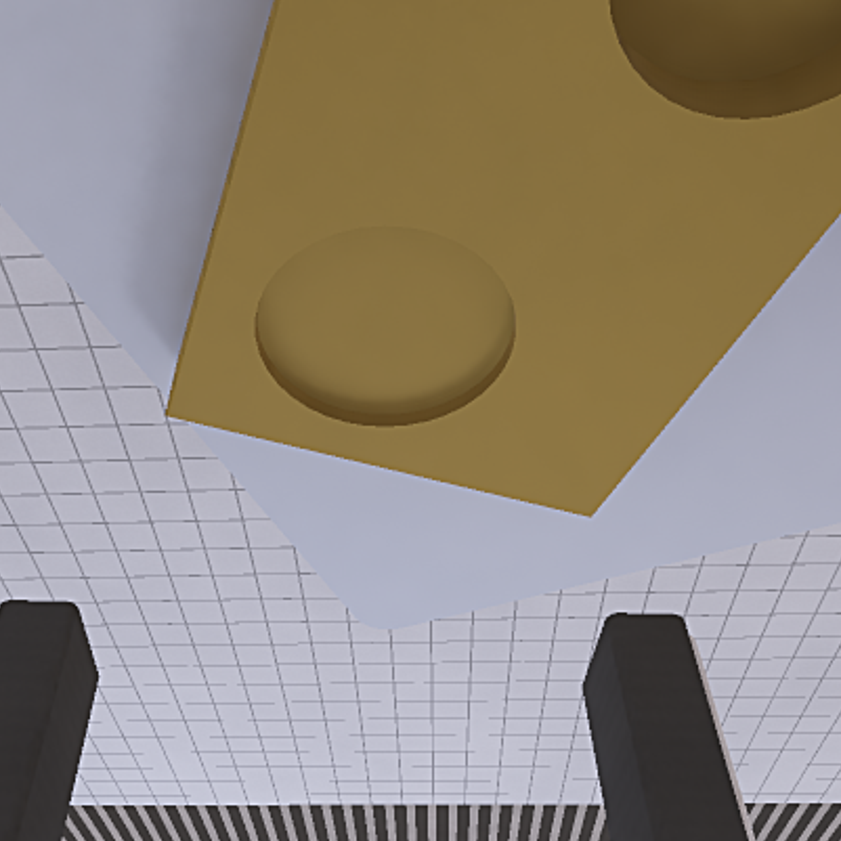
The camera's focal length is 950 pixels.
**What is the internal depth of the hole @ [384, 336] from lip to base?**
~4 millimeters.

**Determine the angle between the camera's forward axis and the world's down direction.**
~46°.

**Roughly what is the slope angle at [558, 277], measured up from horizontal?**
~0°.

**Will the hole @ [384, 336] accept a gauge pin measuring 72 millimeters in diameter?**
No.

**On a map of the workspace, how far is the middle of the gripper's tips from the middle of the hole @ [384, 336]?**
~6 millimeters.

